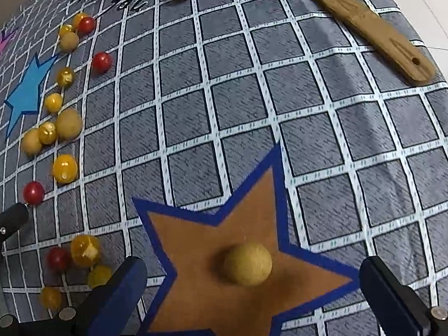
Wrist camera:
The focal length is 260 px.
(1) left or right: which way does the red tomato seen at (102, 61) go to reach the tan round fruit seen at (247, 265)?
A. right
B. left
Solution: A. right
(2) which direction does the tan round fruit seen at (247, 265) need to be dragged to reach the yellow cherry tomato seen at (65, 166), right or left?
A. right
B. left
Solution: B. left
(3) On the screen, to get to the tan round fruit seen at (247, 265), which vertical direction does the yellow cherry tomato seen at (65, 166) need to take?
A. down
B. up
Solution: A. down
